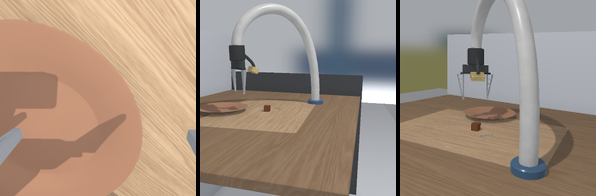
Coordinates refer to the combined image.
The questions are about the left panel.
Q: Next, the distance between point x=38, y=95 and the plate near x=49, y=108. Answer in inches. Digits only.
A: 0.7
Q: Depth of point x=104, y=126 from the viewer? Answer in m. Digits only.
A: 0.205
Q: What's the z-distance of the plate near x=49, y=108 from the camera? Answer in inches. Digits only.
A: 8.2
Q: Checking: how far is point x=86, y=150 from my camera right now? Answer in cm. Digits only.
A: 22.4
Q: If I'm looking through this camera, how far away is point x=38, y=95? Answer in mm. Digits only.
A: 203
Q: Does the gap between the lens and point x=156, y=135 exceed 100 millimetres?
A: Yes.
